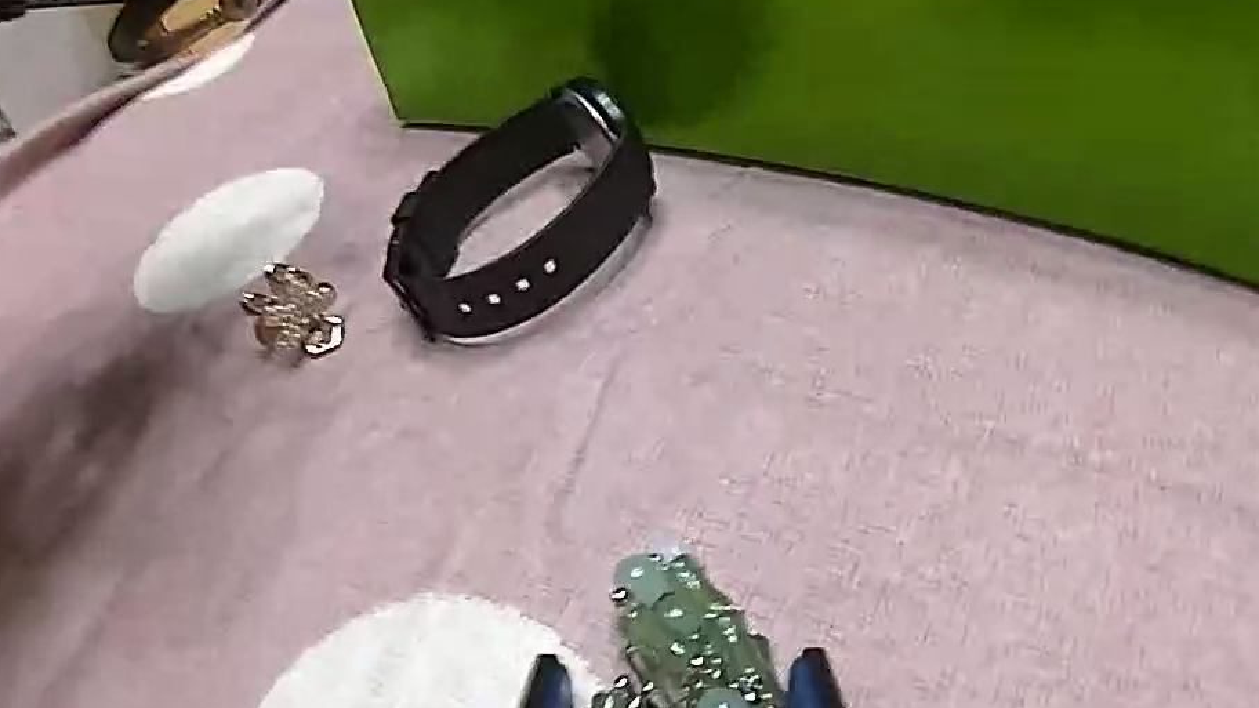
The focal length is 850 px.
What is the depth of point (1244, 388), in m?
0.152
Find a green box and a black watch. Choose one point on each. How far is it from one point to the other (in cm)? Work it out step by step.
Green box: pixel (1045, 10), depth ≈ 14.3 cm
Black watch: pixel (478, 302), depth ≈ 17.5 cm
Gap across the image ≈ 13.0 cm
Depth gap = 17.5 − 14.3 = 3.2 cm
Distance = √(gap across the image² + depth gap²) = √(13.0² + 3.2²) = 13.4 cm
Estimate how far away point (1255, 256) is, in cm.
16.1
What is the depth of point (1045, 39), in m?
0.148
